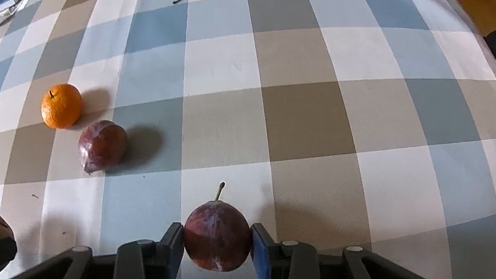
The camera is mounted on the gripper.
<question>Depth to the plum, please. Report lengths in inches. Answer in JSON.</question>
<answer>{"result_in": 4.9}</answer>
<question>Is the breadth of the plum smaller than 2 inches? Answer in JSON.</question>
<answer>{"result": true}</answer>
